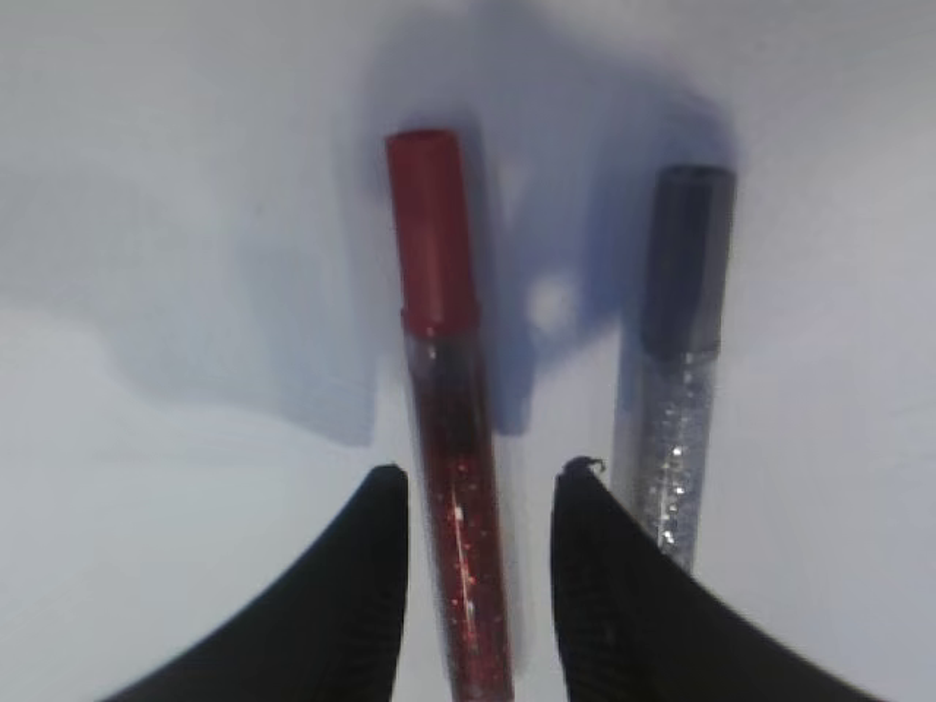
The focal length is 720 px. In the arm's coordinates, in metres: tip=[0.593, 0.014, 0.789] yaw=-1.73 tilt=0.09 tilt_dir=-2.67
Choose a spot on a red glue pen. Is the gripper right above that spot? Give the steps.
Red glue pen: pixel (442, 411)
Spot straight below the gripper: (478, 466)
Offset right in the picture ≈ -0.006 m
Offset up in the picture ≈ 0.011 m
Picture right, in the arm's axes = (cos(yaw), sin(yaw)) = (cos(-1.73), sin(-1.73)) = (-0.159, -0.987)
Picture up, in the arm's axes = (-sin(yaw), cos(yaw)) = (0.987, -0.159)
Move = offset right × picture right + offset up × picture up = -0.006 × (-0.159, -0.987) + 0.011 × (0.987, -0.159) = (0.012, 0.004) m
Target = tip + move = (0.593, 0.014) + (0.012, 0.004) = (0.605, 0.018) m
Distance to move = √(0.012² + 0.004²) = 0.013 m
Lined up (within 0.02 m)? 0.013 < 0.02, so yes
